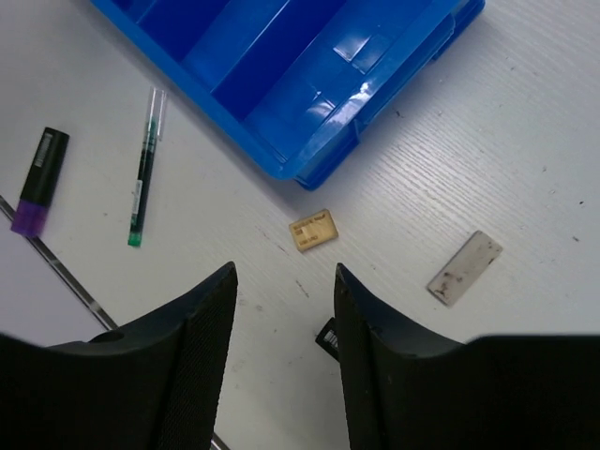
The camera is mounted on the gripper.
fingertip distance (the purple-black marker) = 31.5 centimeters
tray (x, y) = [309, 104]
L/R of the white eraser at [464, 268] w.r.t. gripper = right
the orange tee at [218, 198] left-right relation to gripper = not in this picture
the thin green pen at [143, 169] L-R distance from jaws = left: 13.4 centimeters
